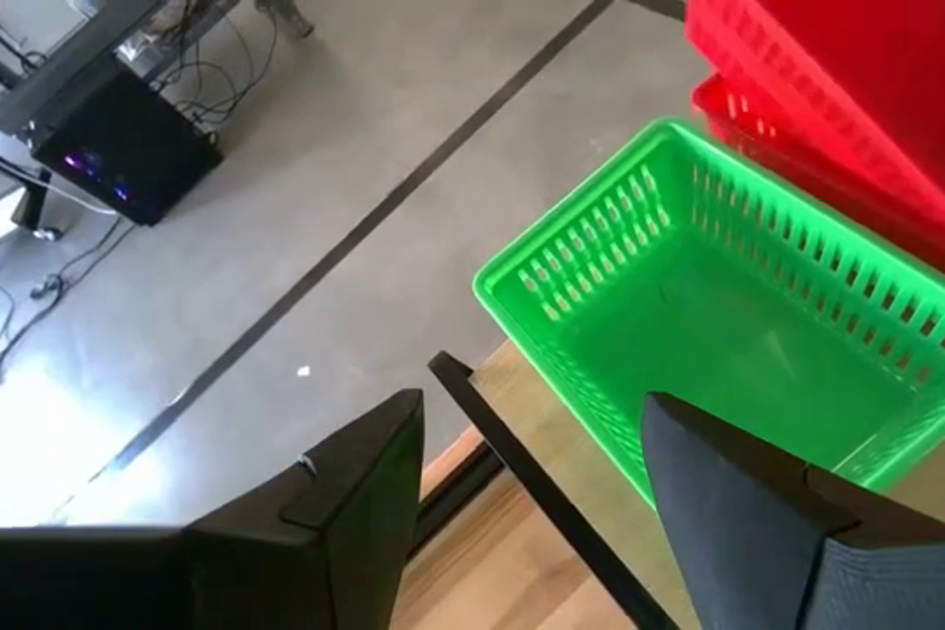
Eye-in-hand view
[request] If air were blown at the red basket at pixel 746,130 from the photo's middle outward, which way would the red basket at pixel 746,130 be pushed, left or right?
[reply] Right.
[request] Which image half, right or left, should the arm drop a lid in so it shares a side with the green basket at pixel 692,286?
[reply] Right.
